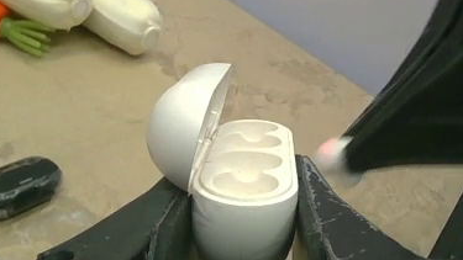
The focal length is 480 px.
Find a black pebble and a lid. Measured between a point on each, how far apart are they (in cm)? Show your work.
Black pebble: at (11, 189), depth ≈ 34.6 cm
Lid: at (187, 113), depth ≈ 11.2 cm
Gap in the image plane ≈ 18.4 cm
Depth gap = 34.6 - 11.2 = 23.4 cm
Distance = √(gap in the image plane² + depth gap²) = √(18.4² + 23.4²) = 29.8 cm
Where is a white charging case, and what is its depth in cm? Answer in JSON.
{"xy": [236, 164], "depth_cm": 11.6}
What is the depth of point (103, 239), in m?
0.081
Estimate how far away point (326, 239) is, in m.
0.083
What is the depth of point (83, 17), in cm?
54.4
